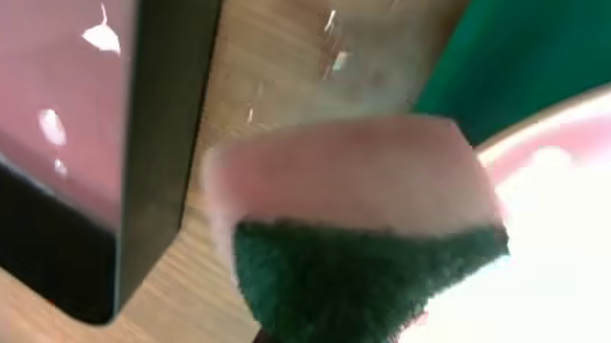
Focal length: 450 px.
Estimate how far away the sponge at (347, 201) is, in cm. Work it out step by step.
Actual span ~ 3.9 cm
Edge pixels: (309, 125), (407, 321)
Span in pixels = sqrt((407 - 309)**2 + (321 - 125)**2) = 219 px
Distance from the camera = focal length * actual span / span in pixels = 450 * 3.9 / 219 = 8.0 cm
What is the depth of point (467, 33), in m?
0.11
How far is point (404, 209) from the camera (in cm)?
7.7
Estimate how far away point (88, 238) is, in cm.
20.2
